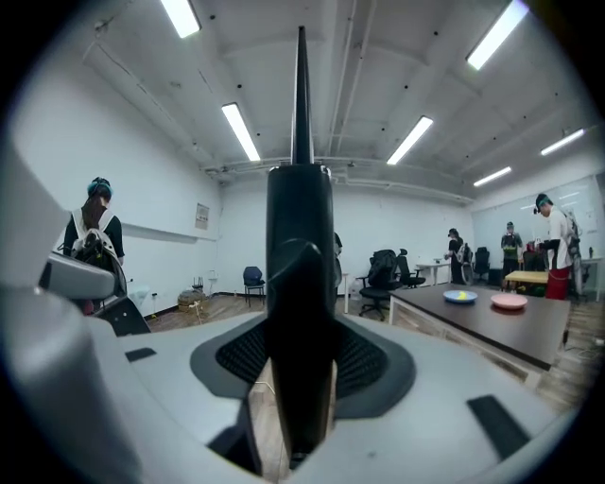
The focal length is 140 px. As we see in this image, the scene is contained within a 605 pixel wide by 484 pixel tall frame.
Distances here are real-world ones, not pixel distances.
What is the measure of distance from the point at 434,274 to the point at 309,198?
14.494ft

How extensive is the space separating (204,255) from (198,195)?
1.375 meters

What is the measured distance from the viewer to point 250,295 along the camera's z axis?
3.200m

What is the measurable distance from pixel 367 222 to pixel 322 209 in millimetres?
3525

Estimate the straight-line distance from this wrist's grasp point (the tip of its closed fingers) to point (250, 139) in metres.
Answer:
2.340

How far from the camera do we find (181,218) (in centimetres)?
218.7

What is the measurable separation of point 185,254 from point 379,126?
453.0 centimetres

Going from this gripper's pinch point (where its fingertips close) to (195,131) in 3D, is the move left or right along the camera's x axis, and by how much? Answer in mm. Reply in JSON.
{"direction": "left", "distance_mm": 1898}

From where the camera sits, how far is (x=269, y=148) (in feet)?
8.838

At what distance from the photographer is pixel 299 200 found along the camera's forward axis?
73 mm

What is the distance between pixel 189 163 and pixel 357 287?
448.1 cm

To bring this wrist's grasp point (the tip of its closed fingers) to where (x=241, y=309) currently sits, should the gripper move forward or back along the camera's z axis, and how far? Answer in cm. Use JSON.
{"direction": "forward", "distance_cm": 237.4}

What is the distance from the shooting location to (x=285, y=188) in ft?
0.240

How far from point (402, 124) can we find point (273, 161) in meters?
2.703

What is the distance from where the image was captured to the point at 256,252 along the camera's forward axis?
3.281 metres

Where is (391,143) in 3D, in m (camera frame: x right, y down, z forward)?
(1.917, -2.156, 2.451)

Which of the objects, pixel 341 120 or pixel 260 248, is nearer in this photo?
pixel 341 120

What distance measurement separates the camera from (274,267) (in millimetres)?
73

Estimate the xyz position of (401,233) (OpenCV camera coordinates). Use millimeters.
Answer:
(2438, -197, 3165)

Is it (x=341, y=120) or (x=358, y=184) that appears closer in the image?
(x=341, y=120)

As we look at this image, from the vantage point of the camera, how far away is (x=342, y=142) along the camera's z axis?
2594 mm

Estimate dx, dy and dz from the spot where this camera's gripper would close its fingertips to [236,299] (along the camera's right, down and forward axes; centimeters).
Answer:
(-158.1, 130.5, 294.3)

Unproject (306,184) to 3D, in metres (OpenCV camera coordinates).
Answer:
(0.001, -0.030, 0.073)

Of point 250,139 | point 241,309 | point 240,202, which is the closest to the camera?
point 250,139

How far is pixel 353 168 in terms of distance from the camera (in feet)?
10.318

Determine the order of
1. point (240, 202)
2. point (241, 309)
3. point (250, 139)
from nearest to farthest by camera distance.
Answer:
point (250, 139)
point (241, 309)
point (240, 202)
